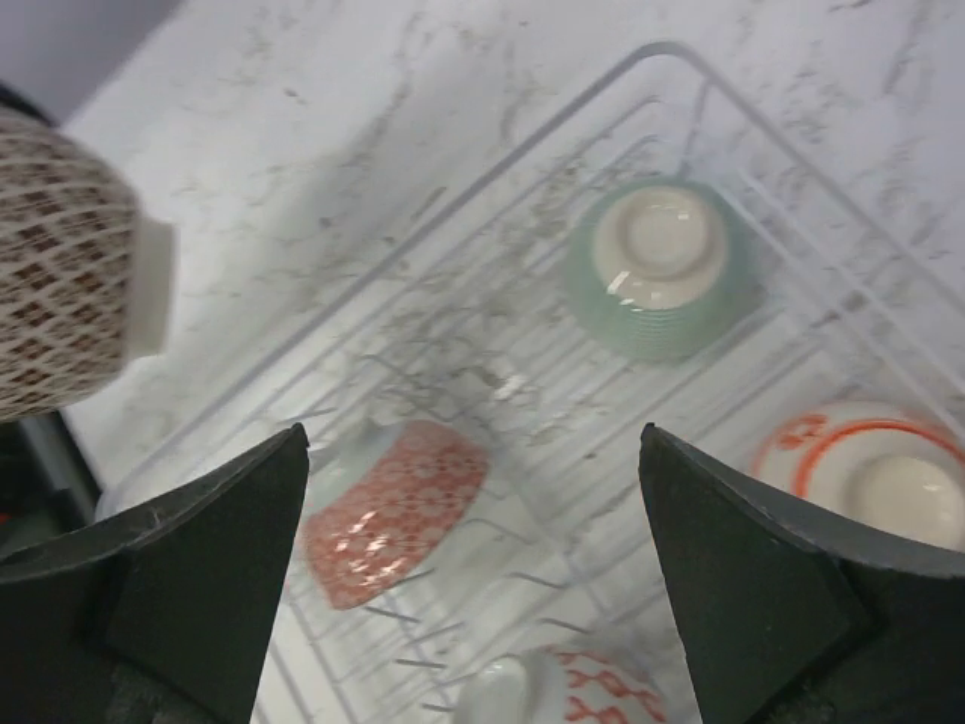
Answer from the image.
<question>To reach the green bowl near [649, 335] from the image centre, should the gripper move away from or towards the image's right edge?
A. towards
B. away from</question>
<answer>A. towards</answer>
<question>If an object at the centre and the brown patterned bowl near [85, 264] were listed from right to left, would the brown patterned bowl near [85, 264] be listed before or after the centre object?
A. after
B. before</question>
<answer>A. after</answer>
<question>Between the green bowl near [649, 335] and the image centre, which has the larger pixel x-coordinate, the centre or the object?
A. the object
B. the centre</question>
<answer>A. the object</answer>
